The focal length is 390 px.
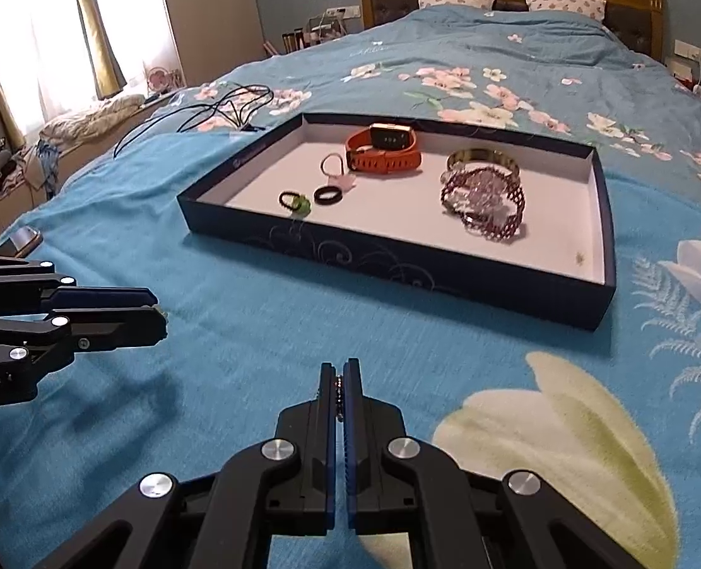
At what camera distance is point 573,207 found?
0.26 meters

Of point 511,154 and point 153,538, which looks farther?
point 511,154

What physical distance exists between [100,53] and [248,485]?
274.4 cm

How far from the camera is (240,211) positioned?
24.5cm

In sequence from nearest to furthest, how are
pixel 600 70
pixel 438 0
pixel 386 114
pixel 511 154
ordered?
pixel 511 154, pixel 386 114, pixel 600 70, pixel 438 0

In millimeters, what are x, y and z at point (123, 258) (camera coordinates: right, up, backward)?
(-183, 20, -275)

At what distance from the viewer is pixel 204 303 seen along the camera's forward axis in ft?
0.75

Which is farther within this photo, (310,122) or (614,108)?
(614,108)

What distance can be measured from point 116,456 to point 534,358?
210mm

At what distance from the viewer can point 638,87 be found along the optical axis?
844 millimetres

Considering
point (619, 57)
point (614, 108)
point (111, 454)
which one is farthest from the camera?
point (619, 57)

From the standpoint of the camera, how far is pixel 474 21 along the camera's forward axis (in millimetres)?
1475

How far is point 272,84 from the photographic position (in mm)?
1052

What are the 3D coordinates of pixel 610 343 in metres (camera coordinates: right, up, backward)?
(0.136, -0.031, -0.168)

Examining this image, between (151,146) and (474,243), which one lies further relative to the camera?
(151,146)

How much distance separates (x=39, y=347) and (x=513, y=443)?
191mm

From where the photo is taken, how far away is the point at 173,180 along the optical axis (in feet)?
1.17

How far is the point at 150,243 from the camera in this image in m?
0.29

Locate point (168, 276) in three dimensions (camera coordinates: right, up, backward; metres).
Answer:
(-0.128, 0.005, -0.251)

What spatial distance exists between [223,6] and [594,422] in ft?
9.79

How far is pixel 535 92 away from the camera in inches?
29.53

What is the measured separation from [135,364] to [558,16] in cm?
204.4

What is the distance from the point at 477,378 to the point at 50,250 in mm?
395
